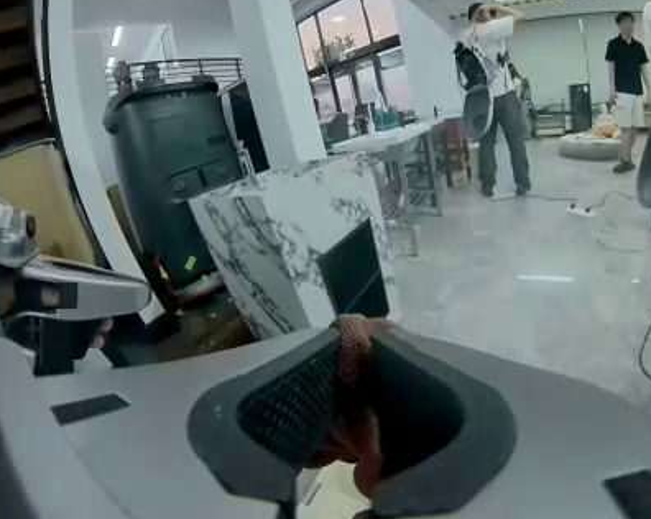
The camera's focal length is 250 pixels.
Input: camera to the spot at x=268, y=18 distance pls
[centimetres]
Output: Around 81cm.
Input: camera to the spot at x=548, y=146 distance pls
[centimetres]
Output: Around 288cm.
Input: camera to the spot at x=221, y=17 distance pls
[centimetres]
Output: Around 362cm.
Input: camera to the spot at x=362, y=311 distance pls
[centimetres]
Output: Around 85cm.
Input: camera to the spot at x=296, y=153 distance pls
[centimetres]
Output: Around 110cm.
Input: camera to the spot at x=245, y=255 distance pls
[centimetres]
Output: Around 69cm.
